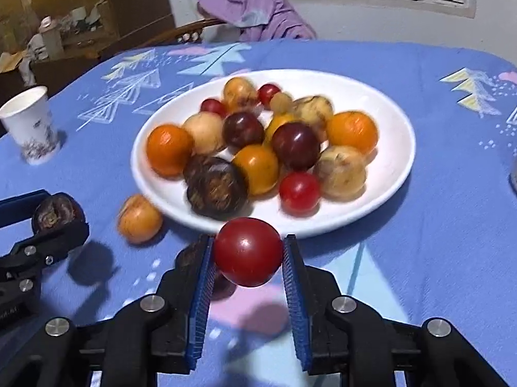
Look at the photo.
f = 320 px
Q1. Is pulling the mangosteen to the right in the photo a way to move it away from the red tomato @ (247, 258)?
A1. no

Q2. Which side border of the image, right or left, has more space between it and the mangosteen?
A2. right

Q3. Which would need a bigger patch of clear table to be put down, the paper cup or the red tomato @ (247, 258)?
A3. the paper cup

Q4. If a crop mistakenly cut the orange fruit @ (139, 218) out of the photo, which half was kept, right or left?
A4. right

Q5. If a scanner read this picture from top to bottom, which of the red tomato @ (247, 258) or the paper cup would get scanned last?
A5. the red tomato

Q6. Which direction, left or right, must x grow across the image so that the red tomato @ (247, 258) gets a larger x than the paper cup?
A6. right

